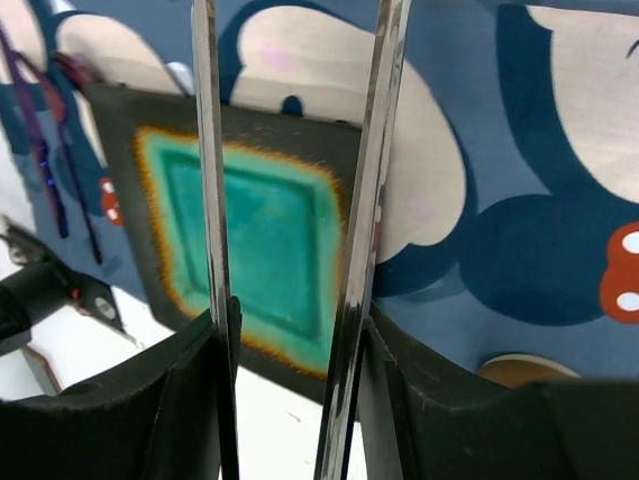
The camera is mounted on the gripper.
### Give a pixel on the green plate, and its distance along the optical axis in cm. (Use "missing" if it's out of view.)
(253, 237), 28.7 cm

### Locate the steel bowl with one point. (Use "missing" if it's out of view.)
missing

